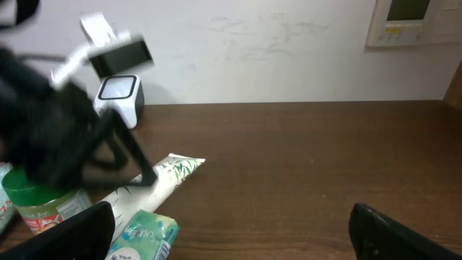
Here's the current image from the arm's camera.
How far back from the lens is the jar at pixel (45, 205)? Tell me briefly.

24.1 cm.

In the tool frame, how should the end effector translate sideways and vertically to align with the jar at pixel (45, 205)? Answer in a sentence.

It's 19.1 cm left and 10.1 cm down in the gripper's frame.

